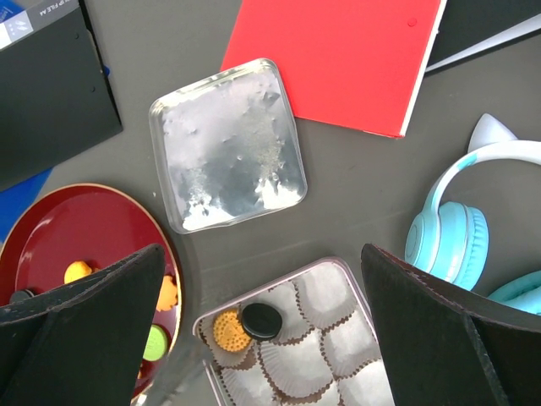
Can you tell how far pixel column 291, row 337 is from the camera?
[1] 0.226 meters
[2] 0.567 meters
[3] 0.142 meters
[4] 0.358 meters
[4]

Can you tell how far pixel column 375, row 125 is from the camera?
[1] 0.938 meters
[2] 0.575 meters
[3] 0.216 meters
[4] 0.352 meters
[4]

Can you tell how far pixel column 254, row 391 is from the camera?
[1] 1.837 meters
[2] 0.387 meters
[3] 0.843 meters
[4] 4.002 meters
[2]

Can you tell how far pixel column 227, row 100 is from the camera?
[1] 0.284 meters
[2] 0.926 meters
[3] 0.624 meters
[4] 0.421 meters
[4]

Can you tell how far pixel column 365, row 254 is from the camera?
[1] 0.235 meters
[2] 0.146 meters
[2]

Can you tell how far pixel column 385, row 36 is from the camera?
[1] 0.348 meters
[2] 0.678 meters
[1]

